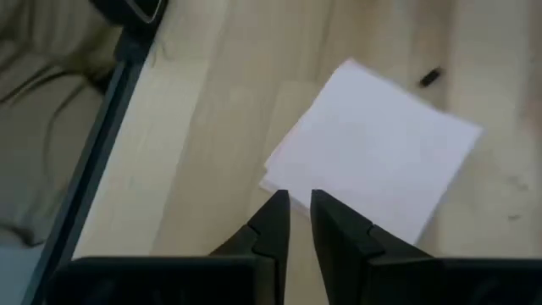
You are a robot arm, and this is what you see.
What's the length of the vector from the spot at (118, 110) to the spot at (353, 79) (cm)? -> ~14.2 cm
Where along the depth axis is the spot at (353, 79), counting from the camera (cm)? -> ~15.5 cm
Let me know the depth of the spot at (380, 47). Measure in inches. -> ~6.2 in
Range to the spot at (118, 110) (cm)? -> ~16.7 cm
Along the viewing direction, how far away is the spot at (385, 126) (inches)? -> ~5.8 in
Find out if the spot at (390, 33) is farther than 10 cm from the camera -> Yes
